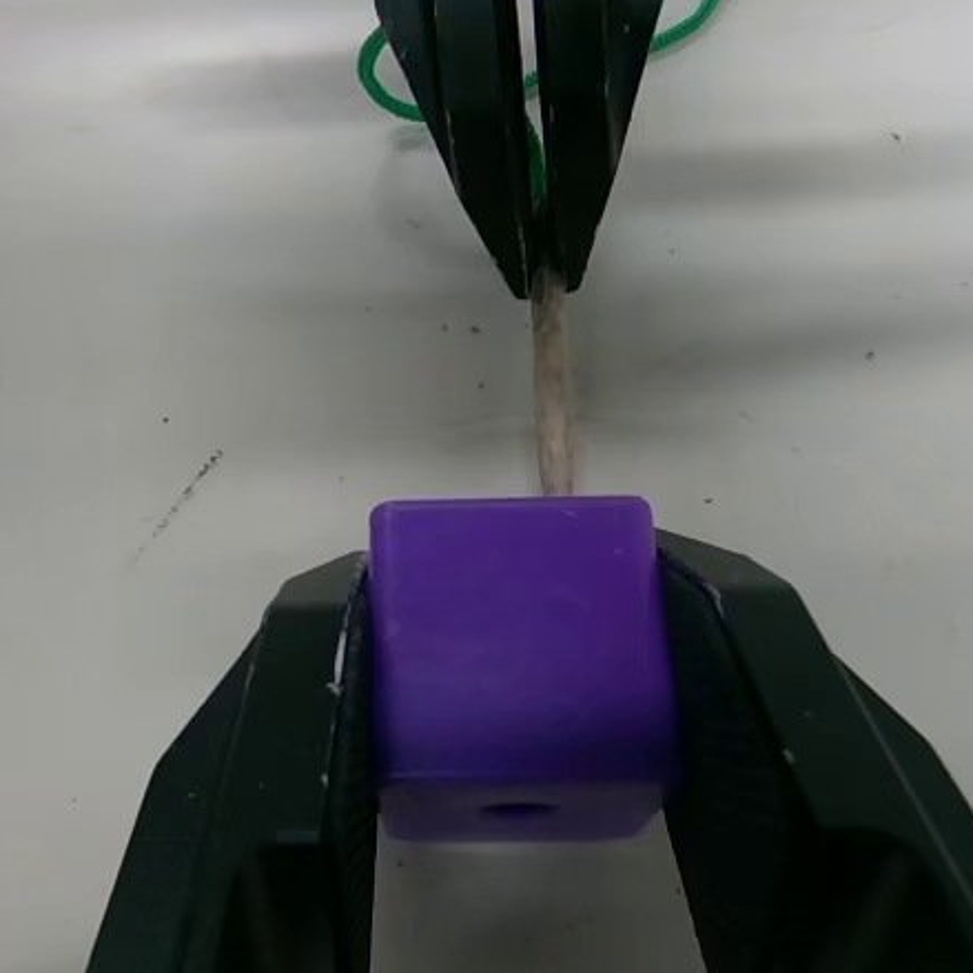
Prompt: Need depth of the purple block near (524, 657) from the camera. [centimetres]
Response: 7.8

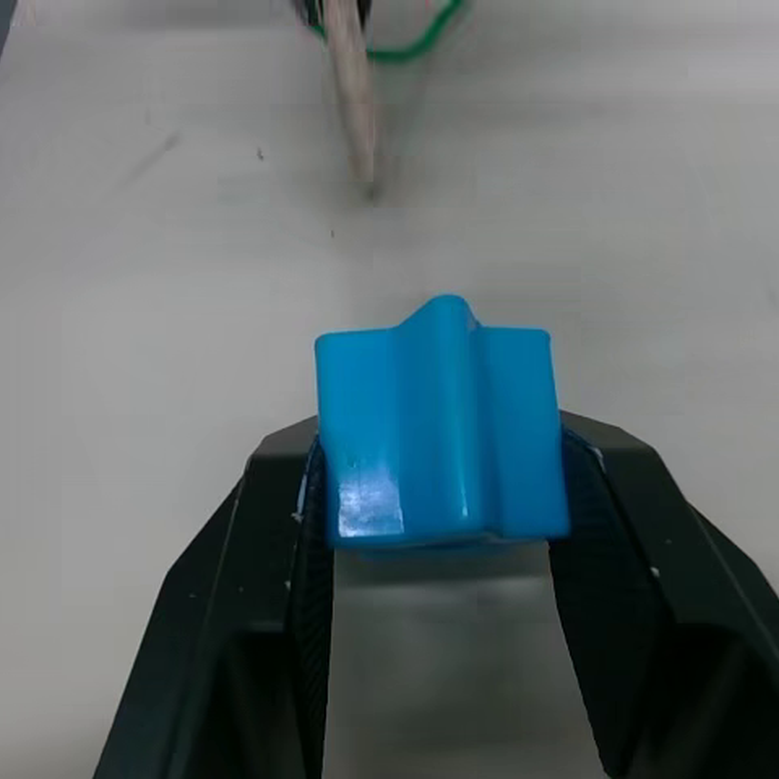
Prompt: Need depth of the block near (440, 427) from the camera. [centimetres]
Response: 7.4

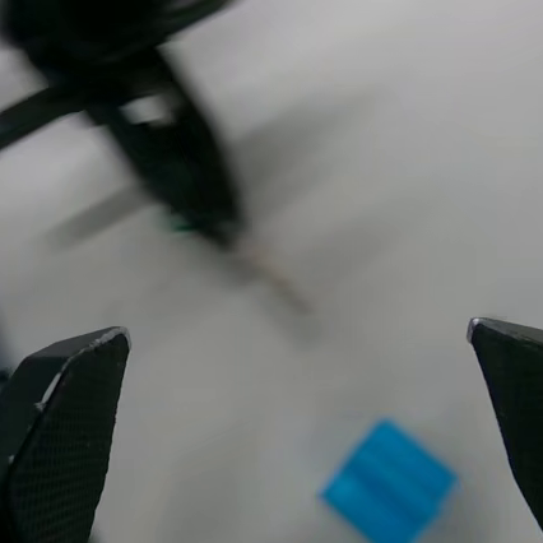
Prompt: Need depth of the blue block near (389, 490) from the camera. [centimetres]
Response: 14.2

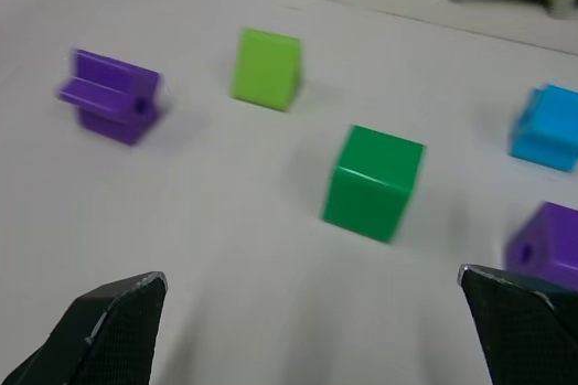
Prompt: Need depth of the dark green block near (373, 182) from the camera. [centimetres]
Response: 14.7

